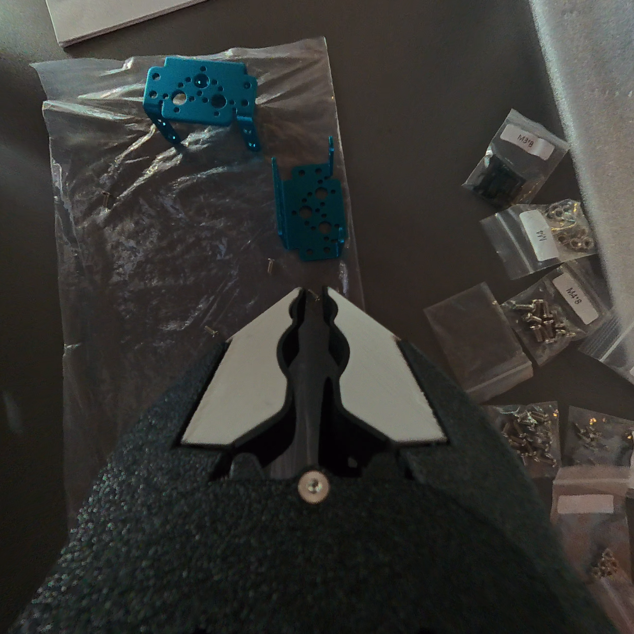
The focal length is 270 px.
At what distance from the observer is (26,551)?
0.144 m

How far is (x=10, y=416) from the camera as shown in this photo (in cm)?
15.0

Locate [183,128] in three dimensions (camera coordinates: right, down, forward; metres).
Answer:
(-0.083, -0.117, 0.166)

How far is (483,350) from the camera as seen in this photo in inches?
5.95

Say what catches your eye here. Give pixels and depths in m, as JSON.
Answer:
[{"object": "dark tabletop", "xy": [411, 103], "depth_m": 0.166}]

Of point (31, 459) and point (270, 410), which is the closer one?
point (270, 410)

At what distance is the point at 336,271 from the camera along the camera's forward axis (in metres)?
0.157

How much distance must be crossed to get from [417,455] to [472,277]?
129 mm

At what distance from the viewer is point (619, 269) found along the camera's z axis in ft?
0.495

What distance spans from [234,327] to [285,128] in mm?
127

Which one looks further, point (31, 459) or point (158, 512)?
point (31, 459)

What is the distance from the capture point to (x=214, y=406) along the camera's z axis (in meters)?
0.072

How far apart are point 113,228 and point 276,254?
0.099 meters

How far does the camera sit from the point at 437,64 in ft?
0.551

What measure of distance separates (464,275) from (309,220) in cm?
9.7

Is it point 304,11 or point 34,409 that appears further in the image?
point 304,11

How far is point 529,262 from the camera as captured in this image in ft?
0.492

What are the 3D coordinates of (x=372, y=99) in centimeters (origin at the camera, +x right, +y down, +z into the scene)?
(3.5, -13.6, 16.6)
